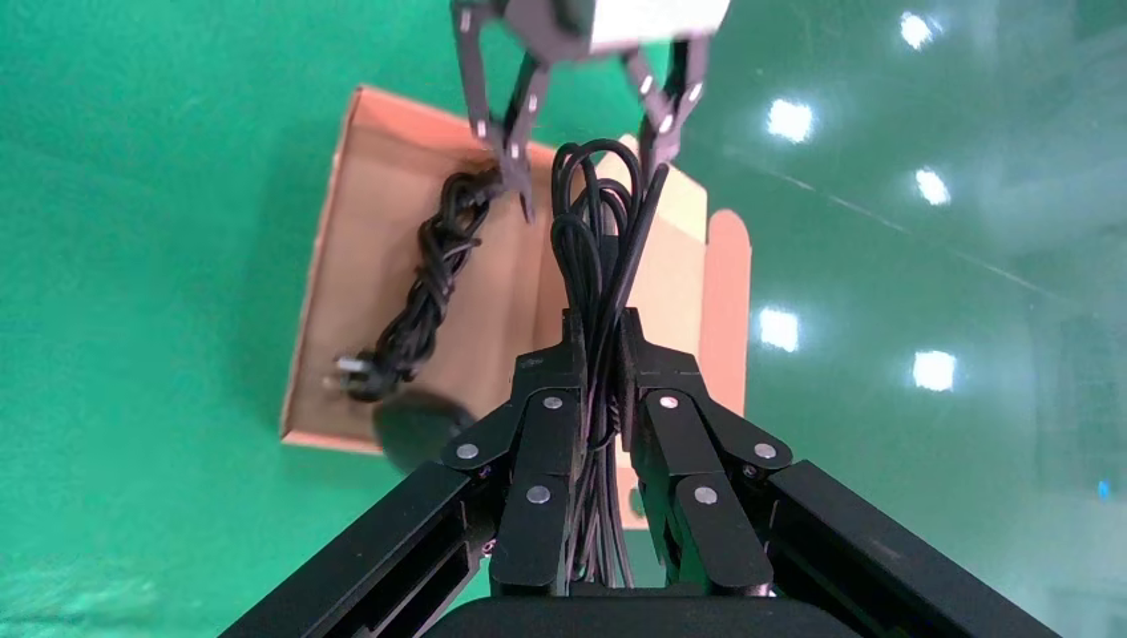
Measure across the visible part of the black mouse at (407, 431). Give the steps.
Real size ≈ 5.7 cm
Edges: (384, 455), (443, 396)
Apparent size = √((443 - 384)² + (455 - 396)²) = 83 px
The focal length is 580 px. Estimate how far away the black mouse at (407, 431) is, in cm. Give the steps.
Distance = focal length × real size / apparent size = 580 × 5.7 / 83 = 39.8 cm
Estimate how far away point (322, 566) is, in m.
0.077
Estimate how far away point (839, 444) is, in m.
0.613
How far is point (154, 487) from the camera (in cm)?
33.6
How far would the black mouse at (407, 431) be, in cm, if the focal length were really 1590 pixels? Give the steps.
Distance = focal length × real size / apparent size = 1590 × 5.7 / 83 = 109.2 cm
